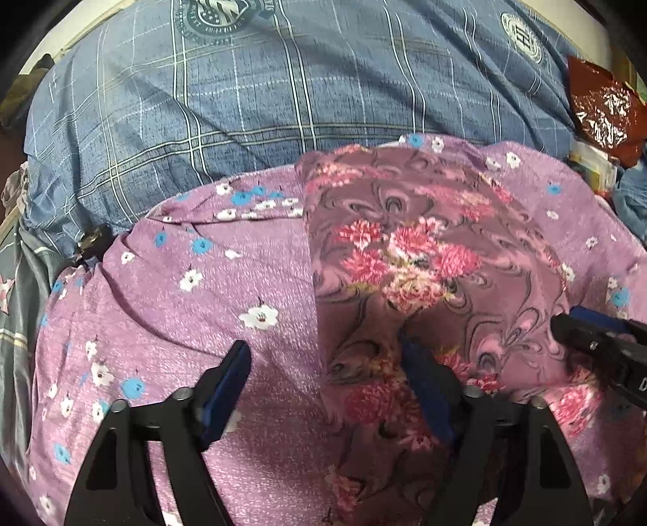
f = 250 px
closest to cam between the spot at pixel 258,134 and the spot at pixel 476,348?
spot at pixel 476,348
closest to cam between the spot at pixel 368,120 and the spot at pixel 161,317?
spot at pixel 161,317
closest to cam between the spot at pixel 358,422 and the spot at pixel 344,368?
spot at pixel 358,422
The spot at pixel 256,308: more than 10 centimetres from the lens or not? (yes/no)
yes
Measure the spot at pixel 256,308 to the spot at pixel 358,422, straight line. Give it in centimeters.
12.7
